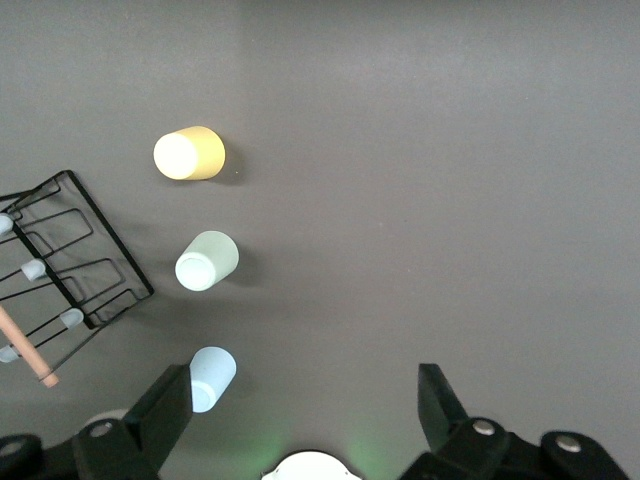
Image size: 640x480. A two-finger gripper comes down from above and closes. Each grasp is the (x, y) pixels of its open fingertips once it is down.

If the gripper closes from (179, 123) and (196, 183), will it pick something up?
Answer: Yes

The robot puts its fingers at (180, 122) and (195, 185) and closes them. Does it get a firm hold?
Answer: Yes

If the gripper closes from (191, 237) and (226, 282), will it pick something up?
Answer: Yes

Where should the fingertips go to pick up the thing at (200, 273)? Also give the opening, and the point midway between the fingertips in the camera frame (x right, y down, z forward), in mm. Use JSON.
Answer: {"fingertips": [[189, 236], [207, 291]], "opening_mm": 85, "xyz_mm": [-176, 33, 546]}

